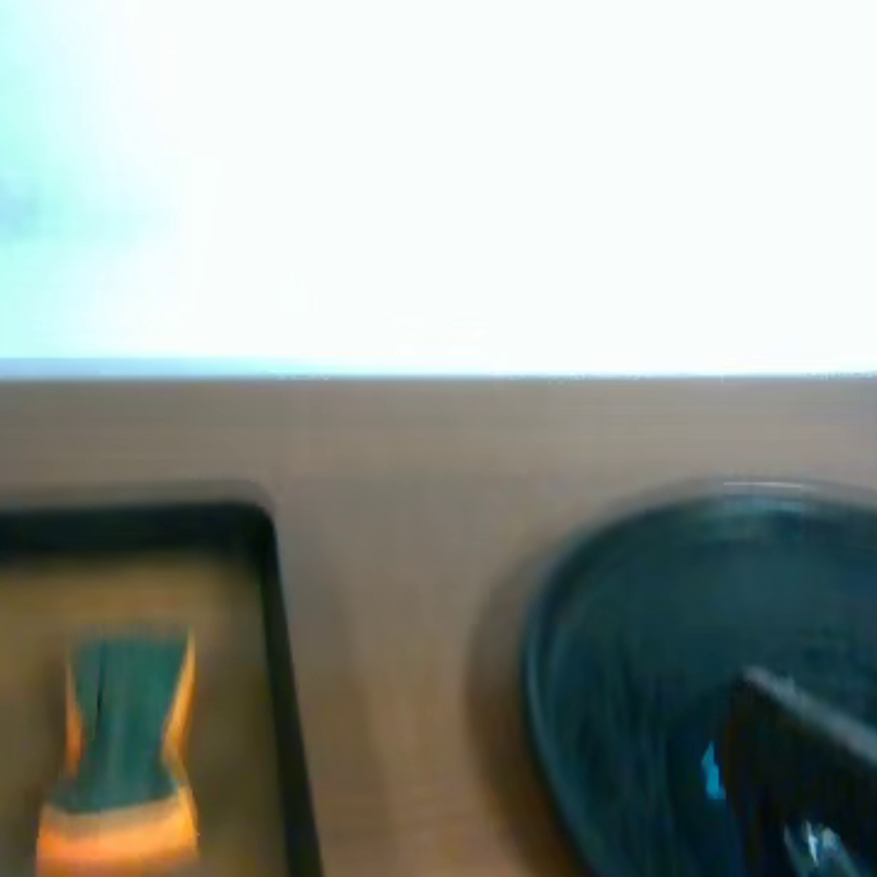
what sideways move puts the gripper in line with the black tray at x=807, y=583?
264 mm to the right
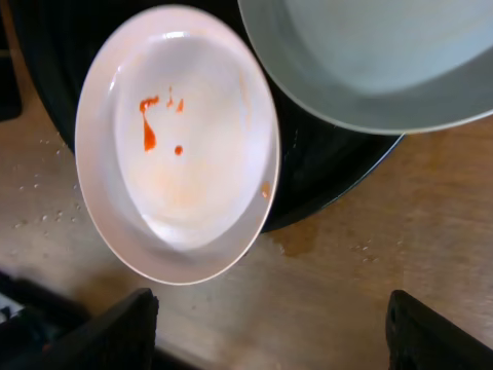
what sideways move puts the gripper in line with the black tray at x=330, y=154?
36 mm to the right
